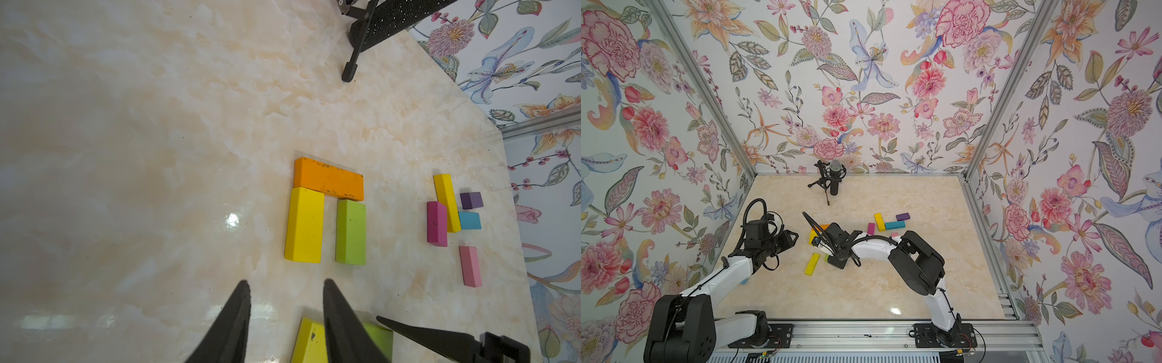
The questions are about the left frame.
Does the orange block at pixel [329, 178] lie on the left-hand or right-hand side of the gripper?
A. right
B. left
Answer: A
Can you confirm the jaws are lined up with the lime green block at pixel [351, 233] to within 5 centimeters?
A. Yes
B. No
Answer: B
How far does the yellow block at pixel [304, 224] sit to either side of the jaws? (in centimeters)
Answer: right 1.5 centimeters
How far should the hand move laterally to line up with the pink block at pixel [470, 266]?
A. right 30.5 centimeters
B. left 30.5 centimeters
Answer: A
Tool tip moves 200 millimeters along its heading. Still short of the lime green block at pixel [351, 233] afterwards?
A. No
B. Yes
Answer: A
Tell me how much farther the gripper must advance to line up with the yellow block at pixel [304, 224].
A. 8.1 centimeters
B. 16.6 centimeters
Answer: A
